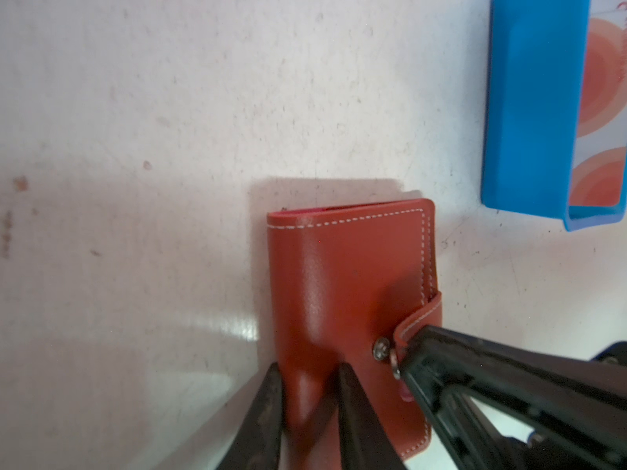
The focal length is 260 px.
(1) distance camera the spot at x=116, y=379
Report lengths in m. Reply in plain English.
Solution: Measured from the camera, the spot at x=116, y=379 is 0.073 m away.
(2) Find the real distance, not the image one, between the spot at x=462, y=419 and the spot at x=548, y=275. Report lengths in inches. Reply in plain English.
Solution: The segment joining the spot at x=462, y=419 and the spot at x=548, y=275 has a length of 7.5 in.
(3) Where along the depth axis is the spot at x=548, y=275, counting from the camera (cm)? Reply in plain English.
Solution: The spot at x=548, y=275 appears at a camera distance of 21.3 cm.
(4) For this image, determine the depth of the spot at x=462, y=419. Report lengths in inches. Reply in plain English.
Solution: Measured from the camera, the spot at x=462, y=419 is 3.3 in away.
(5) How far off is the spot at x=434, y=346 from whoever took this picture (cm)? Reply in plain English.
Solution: Looking through the camera, the spot at x=434, y=346 is about 8.4 cm away.
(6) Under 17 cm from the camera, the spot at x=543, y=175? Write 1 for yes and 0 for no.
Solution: 1
